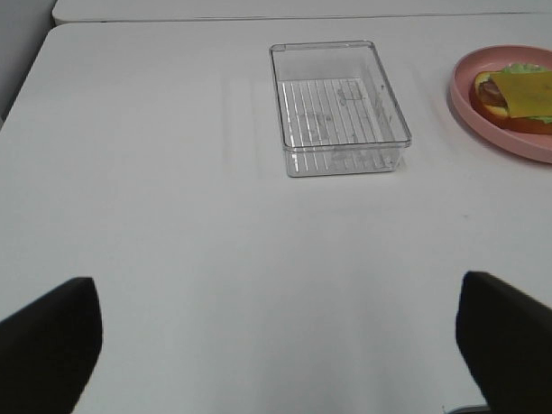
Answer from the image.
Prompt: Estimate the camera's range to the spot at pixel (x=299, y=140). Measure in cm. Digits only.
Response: 51.7

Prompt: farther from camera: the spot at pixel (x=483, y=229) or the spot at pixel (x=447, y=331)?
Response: spot at pixel (x=483, y=229)

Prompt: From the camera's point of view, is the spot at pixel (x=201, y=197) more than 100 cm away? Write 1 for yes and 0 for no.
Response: 0

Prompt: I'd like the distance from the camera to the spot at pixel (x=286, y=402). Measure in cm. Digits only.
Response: 33.8

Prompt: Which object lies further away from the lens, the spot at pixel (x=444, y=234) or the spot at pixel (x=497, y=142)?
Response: spot at pixel (x=497, y=142)

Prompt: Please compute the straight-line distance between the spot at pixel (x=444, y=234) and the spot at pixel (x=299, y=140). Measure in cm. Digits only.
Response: 19.1

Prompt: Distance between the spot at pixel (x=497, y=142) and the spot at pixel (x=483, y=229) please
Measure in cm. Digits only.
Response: 12.4

